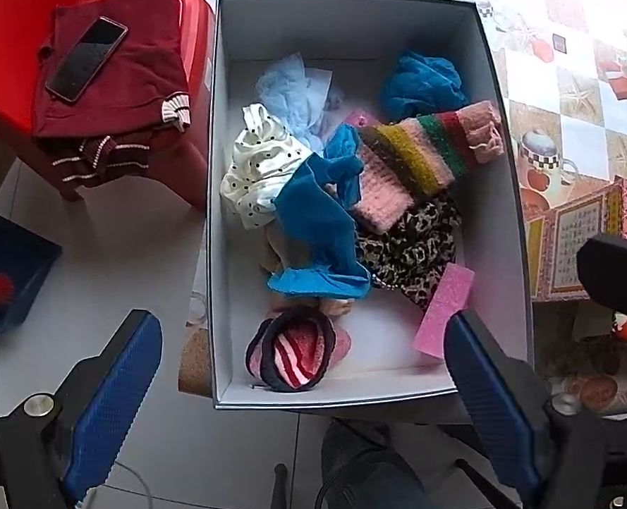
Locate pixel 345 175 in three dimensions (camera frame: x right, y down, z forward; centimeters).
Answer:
(2.0, -4.8, 26.2)

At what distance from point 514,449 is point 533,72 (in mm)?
431

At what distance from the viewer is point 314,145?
12.98 inches

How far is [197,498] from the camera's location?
832 mm

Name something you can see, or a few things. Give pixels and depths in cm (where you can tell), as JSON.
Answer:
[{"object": "bright blue cloth", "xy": [313, 216], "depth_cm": 25.2}, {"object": "white dotted cloth", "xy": [257, 166], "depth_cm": 27.3}, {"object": "teal cloth", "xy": [419, 82], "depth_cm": 30.8}, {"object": "leopard-print fabric", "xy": [405, 251], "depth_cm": 32.3}, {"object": "pink sponge", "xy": [443, 307]}, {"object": "dustpan", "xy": [6, 265]}]

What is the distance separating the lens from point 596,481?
58 mm

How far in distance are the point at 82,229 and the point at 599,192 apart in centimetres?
95.2

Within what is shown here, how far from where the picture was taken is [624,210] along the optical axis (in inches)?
8.64

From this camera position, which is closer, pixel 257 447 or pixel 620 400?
pixel 620 400

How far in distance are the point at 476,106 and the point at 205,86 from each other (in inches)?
19.43

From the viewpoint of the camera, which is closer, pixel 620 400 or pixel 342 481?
pixel 620 400

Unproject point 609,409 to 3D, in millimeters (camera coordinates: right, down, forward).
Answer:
(304, 170, 352)

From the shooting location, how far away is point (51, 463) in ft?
0.214

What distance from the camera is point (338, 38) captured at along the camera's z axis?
0.334 m

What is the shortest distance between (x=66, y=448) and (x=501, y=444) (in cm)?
8.9

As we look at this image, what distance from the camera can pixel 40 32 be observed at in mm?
563

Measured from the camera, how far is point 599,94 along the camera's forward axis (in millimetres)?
391

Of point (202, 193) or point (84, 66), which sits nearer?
point (84, 66)
